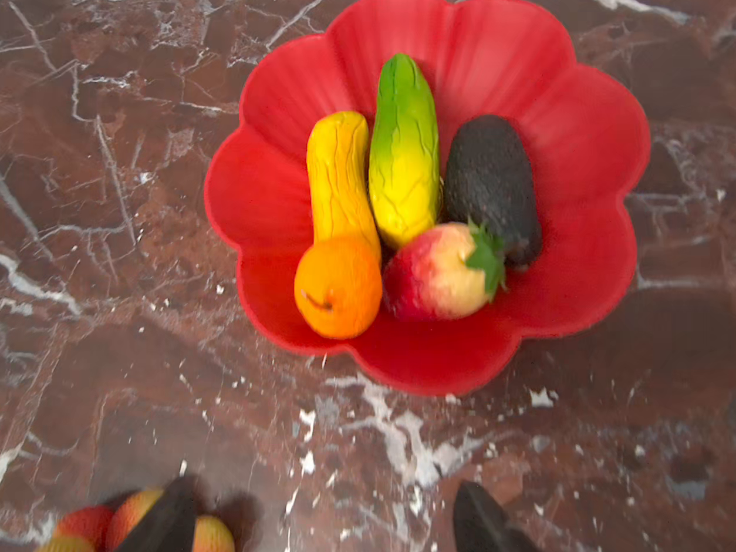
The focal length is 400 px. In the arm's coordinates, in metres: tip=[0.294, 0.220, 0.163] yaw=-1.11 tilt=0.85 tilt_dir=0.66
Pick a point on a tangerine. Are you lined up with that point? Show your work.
Tangerine: at (337, 289)
Where the gripper would land if lowered vertically: (372, 457)
Gap right in the picture: about -0.008 m
Gap up in the picture: about 0.076 m
Picture right, in the arm's axes = (cos(yaw), sin(yaw)) = (cos(-1.11), sin(-1.11)) = (0.445, -0.896)
Picture up, in the arm's axes = (-sin(yaw), cos(yaw)) = (0.896, 0.445)
Move = gap right * picture right + gap up * picture up = -0.008 * (0.445, -0.896) + 0.076 * (0.896, 0.445) = (0.065, 0.041) m
New position = tip + move = (0.294, 0.220) + (0.065, 0.041) = (0.359, 0.261) m
Length of the move = sqrt(0.065^2 + 0.041^2) = 0.077 m
Lined up (within 0.02 m)? 0.077 >= 0.02, so no
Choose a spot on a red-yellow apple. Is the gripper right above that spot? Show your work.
Red-yellow apple: at (438, 272)
Where the gripper would land if lowered vertically: (372, 457)
Gap right in the picture: about 0.044 m
Gap up in the picture: about 0.086 m
Picture right, in the arm's axes = (cos(yaw), sin(yaw)) = (cos(-1.11), sin(-1.11)) = (0.445, -0.896)
Picture up, in the arm's axes = (-sin(yaw), cos(yaw)) = (0.896, 0.445)
Move = gap right * picture right + gap up * picture up = 0.044 * (0.445, -0.896) + 0.086 * (0.896, 0.445) = (0.097, -0.001) m
New position = tip + move = (0.294, 0.220) + (0.097, -0.001) = (0.391, 0.219) m
Length of the move = sqrt(0.097^2 + (-0.001)^2) = 0.097 m
Lined up (within 0.02 m)? 0.097 >= 0.02, so no
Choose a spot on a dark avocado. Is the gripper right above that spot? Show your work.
Dark avocado: at (493, 187)
Where the gripper would land if lowered vertically: (372, 457)
Gap right in the picture: about 0.079 m
Gap up in the picture: about 0.135 m
Picture right, in the arm's axes = (cos(yaw), sin(yaw)) = (cos(-1.11), sin(-1.11)) = (0.445, -0.896)
Picture up, in the arm's axes = (-sin(yaw), cos(yaw)) = (0.896, 0.445)
Move = gap right * picture right + gap up * picture up = 0.079 * (0.445, -0.896) + 0.135 * (0.896, 0.445) = (0.156, -0.011) m
New position = tip + move = (0.294, 0.220) + (0.156, -0.011) = (0.450, 0.209) m
Length of the move = sqrt(0.156^2 + (-0.011)^2) = 0.156 m
Lined up (within 0.02 m)? 0.156 >= 0.02, so no
